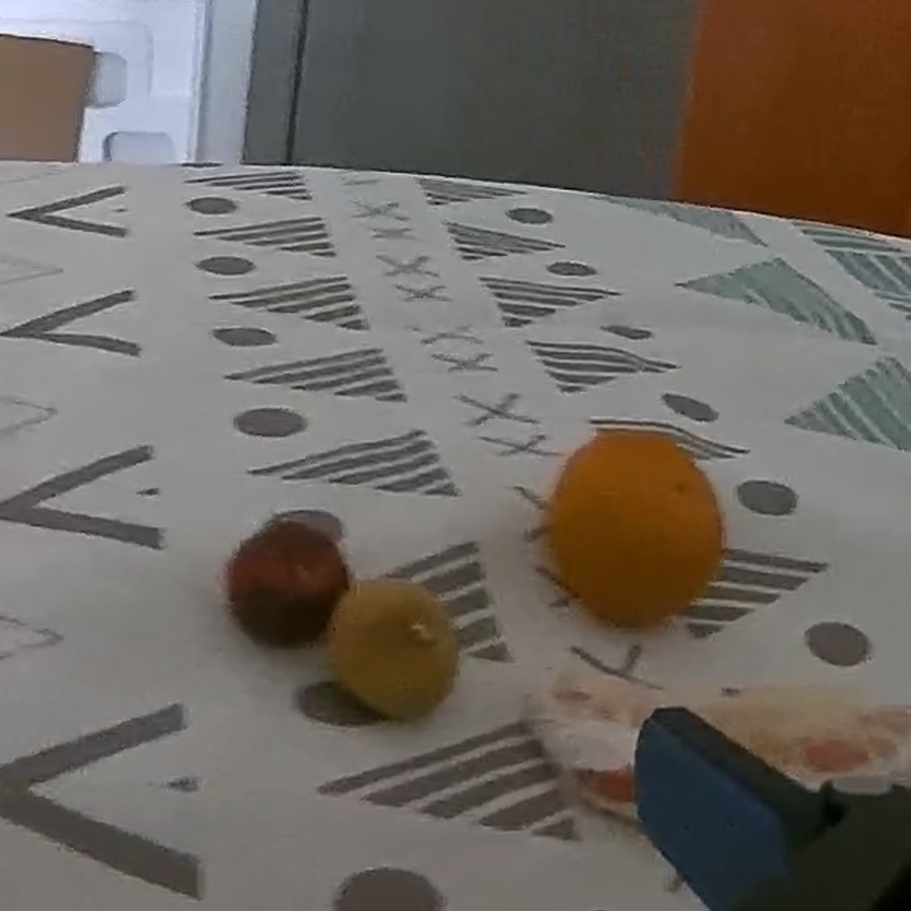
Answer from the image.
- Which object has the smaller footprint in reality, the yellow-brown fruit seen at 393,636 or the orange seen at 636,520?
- the yellow-brown fruit
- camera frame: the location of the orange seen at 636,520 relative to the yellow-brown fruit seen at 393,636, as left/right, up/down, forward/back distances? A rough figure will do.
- 5 cm to the right / 2 cm up / 2 cm forward
